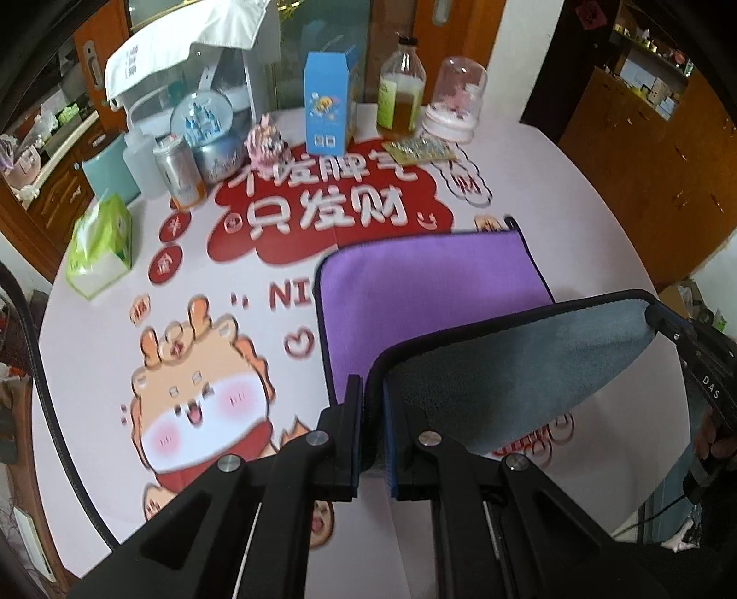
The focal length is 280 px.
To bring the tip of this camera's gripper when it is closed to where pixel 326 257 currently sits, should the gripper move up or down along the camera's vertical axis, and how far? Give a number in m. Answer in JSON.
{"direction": "up", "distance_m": 0.096}

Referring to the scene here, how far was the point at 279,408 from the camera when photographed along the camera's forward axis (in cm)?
24.1

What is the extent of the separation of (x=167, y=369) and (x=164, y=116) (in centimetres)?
40.3

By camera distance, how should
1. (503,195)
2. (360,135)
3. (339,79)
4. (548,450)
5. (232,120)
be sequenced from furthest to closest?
1. (360,135)
2. (503,195)
3. (232,120)
4. (339,79)
5. (548,450)

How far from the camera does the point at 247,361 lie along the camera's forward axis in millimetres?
257

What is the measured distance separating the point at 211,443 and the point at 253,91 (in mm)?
512

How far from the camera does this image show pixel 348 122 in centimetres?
36.3

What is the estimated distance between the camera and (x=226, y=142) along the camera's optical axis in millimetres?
322

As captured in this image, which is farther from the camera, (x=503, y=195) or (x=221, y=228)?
(x=503, y=195)

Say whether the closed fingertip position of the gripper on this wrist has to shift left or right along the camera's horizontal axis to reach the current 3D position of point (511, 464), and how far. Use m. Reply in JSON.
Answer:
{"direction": "right", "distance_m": 0.039}

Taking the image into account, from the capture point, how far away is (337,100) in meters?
0.31

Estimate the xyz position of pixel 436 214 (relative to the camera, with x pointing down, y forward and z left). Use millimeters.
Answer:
(-132, 360, -95)

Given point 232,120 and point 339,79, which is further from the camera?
point 232,120

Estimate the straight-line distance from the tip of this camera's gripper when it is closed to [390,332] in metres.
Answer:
0.15

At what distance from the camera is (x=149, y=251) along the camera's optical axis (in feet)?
1.01

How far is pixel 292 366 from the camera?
259 millimetres

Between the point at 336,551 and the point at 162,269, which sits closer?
the point at 336,551

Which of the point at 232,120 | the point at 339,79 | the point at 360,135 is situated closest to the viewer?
the point at 339,79

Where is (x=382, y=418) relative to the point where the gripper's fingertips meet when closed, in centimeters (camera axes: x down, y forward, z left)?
(0.7, -2.3, -0.7)

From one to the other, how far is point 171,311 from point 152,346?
48 millimetres

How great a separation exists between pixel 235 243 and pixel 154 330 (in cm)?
14.6

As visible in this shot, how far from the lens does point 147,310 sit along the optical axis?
27.0 centimetres

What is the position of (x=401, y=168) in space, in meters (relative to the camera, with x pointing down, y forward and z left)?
(-0.224, 0.401, -0.055)

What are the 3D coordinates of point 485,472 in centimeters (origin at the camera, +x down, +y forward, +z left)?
(4.4, 6.4, -3.3)

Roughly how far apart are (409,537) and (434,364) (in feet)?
0.64

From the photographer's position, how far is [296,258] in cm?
31.2

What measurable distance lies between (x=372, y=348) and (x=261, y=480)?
0.21 m
